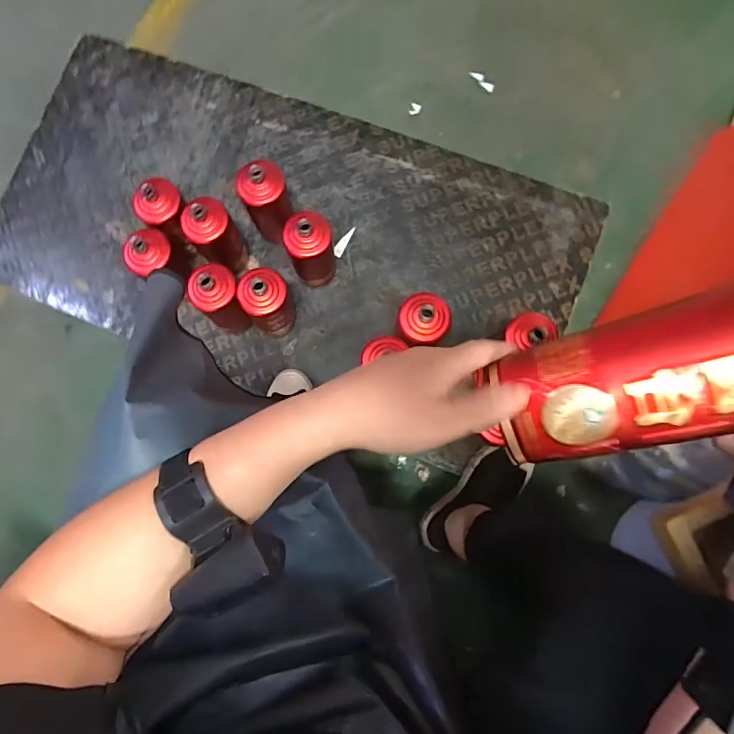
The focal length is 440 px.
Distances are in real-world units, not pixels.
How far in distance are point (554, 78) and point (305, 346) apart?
33.03 inches

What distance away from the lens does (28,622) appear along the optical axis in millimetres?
221

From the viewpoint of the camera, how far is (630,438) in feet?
0.903

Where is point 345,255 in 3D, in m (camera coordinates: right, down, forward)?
(-0.052, -0.220, 0.901)

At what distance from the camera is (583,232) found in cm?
92.0

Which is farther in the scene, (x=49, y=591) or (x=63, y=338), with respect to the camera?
(x=63, y=338)

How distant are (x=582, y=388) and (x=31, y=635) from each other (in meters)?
0.342

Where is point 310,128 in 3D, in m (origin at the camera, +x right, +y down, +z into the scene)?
(-0.127, -0.490, 0.934)

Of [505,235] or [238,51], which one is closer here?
[505,235]

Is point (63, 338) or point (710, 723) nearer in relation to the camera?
point (710, 723)

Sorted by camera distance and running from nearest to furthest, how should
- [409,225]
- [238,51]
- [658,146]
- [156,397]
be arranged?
[156,397], [409,225], [658,146], [238,51]

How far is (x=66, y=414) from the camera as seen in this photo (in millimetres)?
1016

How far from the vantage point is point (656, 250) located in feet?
3.170

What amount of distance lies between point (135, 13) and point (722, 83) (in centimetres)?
150.7

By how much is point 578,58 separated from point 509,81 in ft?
0.466

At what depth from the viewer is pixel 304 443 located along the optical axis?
10.08 inches

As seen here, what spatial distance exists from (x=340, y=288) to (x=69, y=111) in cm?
71.6

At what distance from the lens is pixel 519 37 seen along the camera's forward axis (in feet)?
3.477

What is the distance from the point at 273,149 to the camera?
0.928 metres

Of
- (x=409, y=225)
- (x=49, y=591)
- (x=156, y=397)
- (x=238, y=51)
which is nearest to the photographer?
(x=49, y=591)

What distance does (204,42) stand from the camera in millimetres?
1122

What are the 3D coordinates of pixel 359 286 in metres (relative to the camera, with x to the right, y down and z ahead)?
(-0.022, -0.156, 0.894)

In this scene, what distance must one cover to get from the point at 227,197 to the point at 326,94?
0.323 metres
